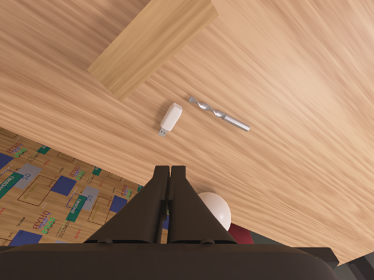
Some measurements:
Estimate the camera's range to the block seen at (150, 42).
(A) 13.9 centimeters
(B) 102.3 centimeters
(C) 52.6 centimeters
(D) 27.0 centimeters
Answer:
(A)
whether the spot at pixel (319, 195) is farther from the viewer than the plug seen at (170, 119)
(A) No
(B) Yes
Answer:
(B)
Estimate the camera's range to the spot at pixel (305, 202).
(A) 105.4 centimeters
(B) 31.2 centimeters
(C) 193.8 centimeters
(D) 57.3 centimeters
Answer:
(B)
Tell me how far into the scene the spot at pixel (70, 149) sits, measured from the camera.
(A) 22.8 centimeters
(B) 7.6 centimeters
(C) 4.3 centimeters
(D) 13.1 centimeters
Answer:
(A)
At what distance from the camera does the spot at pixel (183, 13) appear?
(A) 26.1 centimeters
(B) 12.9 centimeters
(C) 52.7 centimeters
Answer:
(B)
